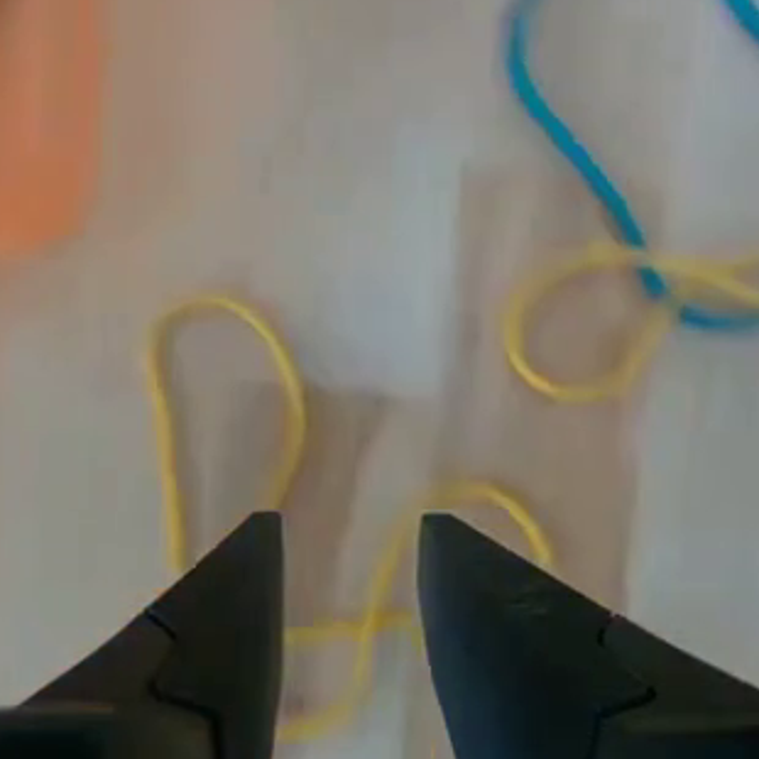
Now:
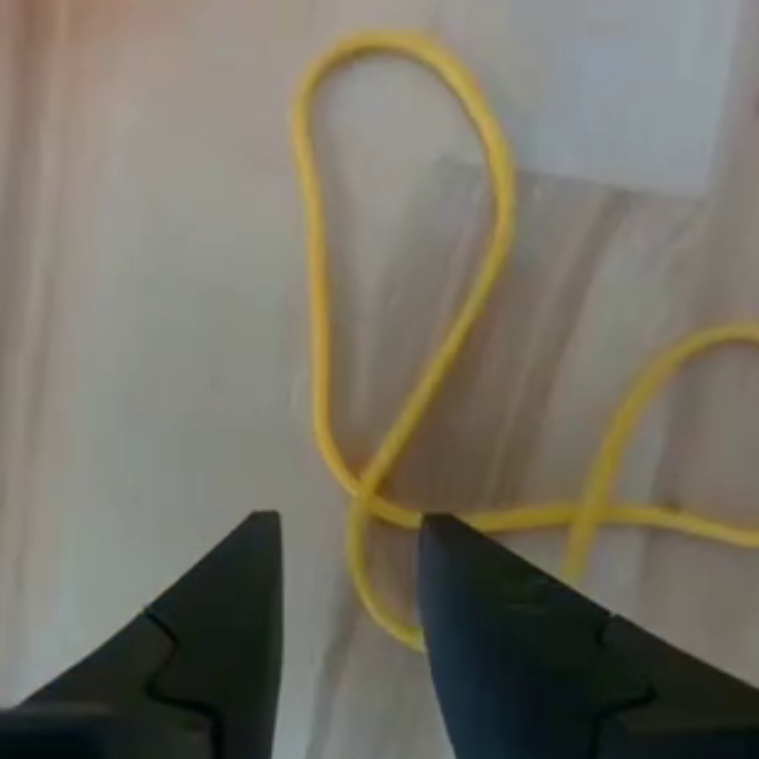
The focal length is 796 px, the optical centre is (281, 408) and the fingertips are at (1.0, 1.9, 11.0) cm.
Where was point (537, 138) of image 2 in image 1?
[319, 364]
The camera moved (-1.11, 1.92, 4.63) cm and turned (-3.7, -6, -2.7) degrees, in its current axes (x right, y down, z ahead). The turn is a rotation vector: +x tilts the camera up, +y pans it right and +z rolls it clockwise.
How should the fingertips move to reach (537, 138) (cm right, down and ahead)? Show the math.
In image 1: (319, 364)
Lens distortion: small
With the camera's turn undone = (319, 364) rotated by (3.7, 6, 2.7) degrees = (407, 315)
Parallax in y = 315 - 138 = 177 px
Pixels from centre = 315 - 408 = -93 px
Depth = (focal length * move down - pixels from centre * move ahead) / parallax = (796 * 1.92 - (-93) * 4.63) / 177 = (1528.32 - (-430.59)) / 177 = 1958.91 / 177 = 11.1 cm
Right of the camera = (x - centre x) * depth / focal length = (537 - 281) * 11.1 / 796 = 3.6 cm
Down from the camera = (y - centre y) * depth / focal length = (138 - 408) * 11.1 / 796 = -3.8 cm
From the fingertips = (right, down, depth) - fingertips = (3.6, -3.8, 11.1) - (1.0, 1.9, 11.0) = (2.6, -5.7, 0.1) cm
Between the fingers? no
